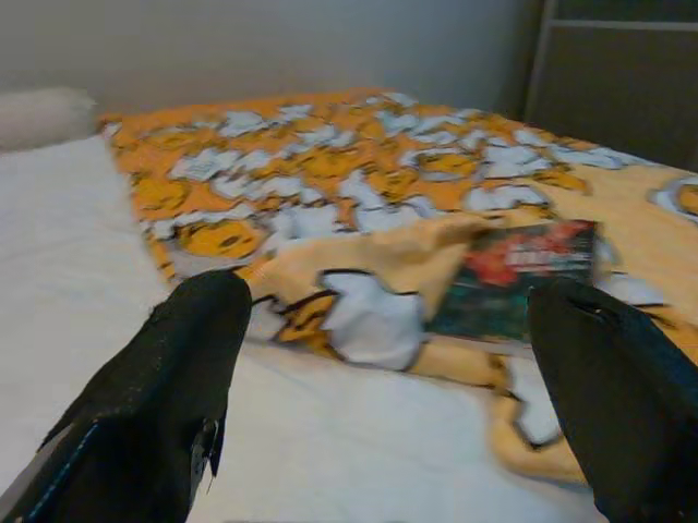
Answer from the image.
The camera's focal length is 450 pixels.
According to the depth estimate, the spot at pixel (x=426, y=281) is 47.1cm from the camera.
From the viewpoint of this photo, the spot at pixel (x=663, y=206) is 66.1cm away.
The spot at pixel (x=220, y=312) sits 8.6cm from the camera.
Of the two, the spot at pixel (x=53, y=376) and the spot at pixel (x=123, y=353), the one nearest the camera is the spot at pixel (x=123, y=353).
